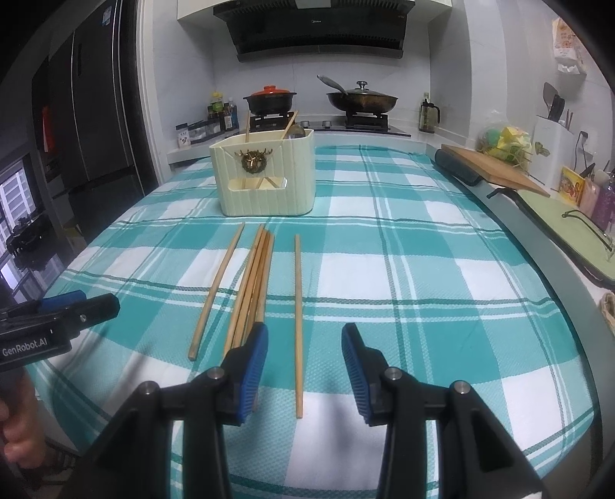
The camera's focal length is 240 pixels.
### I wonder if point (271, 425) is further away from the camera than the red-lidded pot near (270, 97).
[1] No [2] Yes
[1] No

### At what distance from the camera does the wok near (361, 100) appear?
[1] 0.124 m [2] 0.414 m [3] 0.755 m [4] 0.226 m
[3] 0.755 m

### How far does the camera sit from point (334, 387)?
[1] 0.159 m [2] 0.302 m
[1] 0.159 m

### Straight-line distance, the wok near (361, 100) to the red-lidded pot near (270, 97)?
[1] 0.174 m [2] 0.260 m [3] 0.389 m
[3] 0.389 m

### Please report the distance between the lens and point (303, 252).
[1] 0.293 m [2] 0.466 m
[1] 0.293 m

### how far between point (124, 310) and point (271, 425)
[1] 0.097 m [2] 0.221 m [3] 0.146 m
[2] 0.221 m

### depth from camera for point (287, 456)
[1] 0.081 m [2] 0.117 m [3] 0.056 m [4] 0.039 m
[2] 0.117 m

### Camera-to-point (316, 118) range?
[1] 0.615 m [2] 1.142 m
[2] 1.142 m

